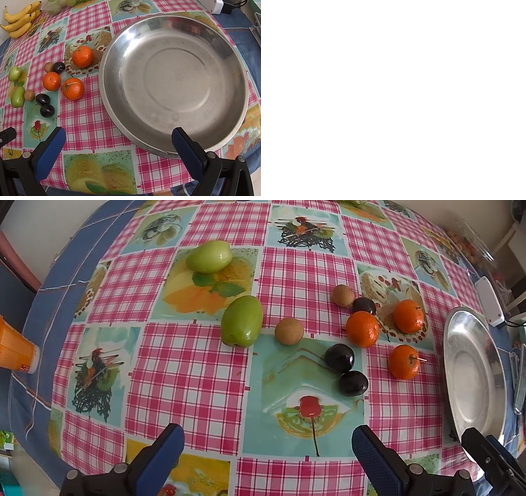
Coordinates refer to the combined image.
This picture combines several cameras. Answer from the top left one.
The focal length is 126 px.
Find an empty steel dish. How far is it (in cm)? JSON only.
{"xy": [174, 82], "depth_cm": 17.4}
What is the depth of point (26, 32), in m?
0.39
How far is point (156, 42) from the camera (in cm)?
20.5
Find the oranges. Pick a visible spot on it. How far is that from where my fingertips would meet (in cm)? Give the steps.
Where the fingertips would meet: at (119, 126), depth ≈ 12.9 cm
Oranges: at (73, 88), depth ≈ 18.1 cm
Ahead = object depth − fingertip depth = 18.1 − 12.9 = 5.2 cm
Right of the fingertips ≈ -6.9 cm
Down from the fingertips ≈ -4.2 cm
Total distance = √(ahead² + right² + down²) = √(5.2² + (-6.9)² + (-4.2)²) = 9.6 cm
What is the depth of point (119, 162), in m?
0.15
